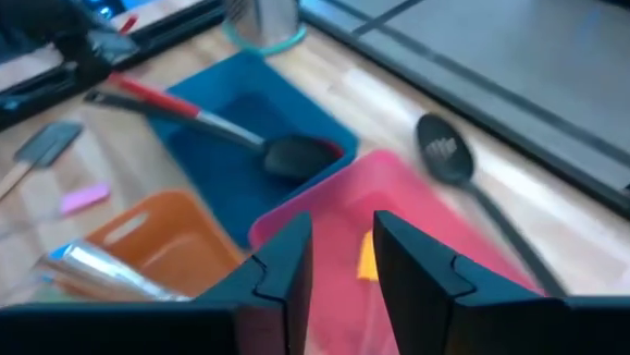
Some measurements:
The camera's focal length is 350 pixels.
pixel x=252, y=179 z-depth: 47.5 centimetres
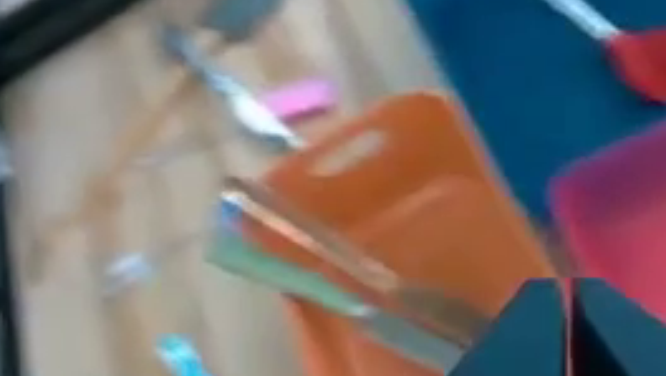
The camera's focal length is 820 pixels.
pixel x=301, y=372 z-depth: 51.4 centimetres
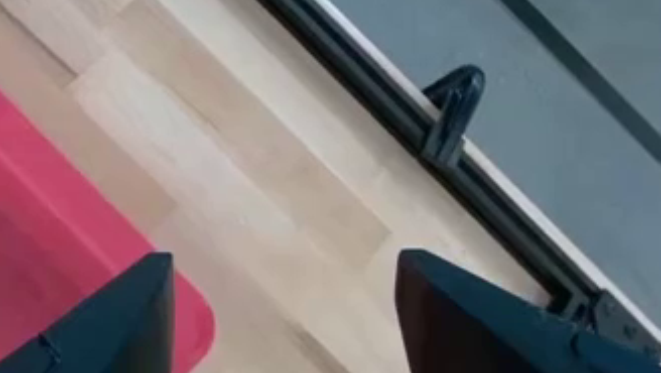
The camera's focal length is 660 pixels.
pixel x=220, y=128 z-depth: 40.4 centimetres
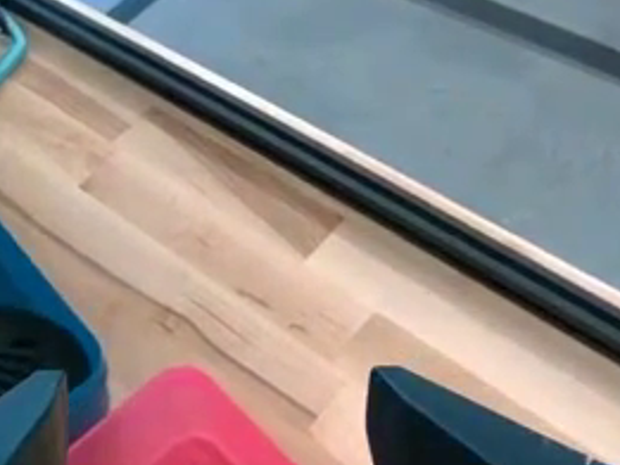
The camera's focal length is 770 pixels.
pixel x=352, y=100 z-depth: 173.7 centimetres
